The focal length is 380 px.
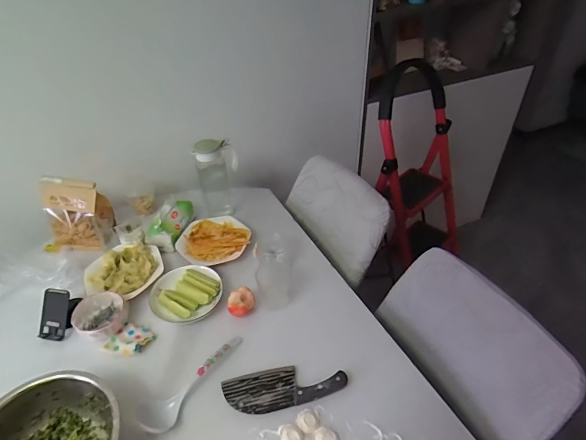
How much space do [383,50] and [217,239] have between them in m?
1.264

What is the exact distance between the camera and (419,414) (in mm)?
727

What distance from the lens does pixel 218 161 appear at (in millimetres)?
1141

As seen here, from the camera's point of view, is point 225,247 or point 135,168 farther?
point 135,168

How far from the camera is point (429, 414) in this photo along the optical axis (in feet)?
2.386

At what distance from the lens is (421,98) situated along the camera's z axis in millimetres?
1603

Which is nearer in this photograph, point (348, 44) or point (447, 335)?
point (447, 335)

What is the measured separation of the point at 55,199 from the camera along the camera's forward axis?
1059mm

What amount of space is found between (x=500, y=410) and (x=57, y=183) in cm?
119.7

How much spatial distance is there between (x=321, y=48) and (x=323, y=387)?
124.4 cm

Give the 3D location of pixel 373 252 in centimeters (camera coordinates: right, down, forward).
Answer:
(21.4, 8.7, 104.4)

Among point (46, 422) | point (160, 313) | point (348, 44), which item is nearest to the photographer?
point (46, 422)

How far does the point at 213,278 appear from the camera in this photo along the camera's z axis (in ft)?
3.171

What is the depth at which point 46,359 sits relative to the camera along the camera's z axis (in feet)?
2.815

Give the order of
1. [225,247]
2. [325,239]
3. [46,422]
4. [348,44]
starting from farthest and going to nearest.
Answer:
[348,44] > [325,239] > [225,247] > [46,422]

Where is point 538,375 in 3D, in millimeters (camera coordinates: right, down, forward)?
(418, 266, 680)

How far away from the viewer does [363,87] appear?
154.7 cm

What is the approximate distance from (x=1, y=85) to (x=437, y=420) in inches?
74.50

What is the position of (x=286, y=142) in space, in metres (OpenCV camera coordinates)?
(-0.032, -0.336, 1.650)

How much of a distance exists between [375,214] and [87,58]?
4.424 ft

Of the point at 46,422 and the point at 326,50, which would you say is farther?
the point at 326,50

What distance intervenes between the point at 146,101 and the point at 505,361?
1.556 m

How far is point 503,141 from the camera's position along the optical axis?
2153 millimetres
